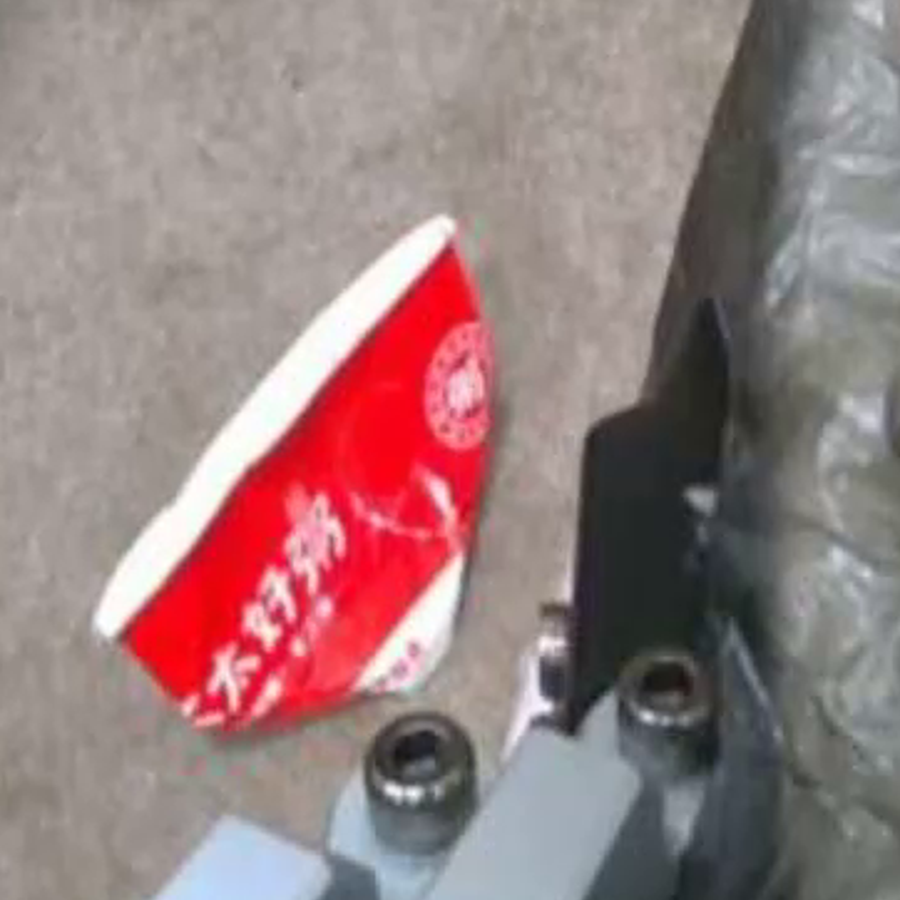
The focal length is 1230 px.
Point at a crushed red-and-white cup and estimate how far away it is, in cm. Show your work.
Position in the image: (316, 510)
Endpoints: (242, 408), (461, 584)
Apparent size = √((461 - 242)² + (584 - 408)²) = 281 px
Physical size ≈ 10.0 cm
Distance from the camera = focal length × physical size / apparent size = 1230 × 10.0 / 281 = 43.8 cm
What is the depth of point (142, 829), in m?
0.438
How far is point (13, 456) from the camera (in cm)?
50.1
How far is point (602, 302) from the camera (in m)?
0.565
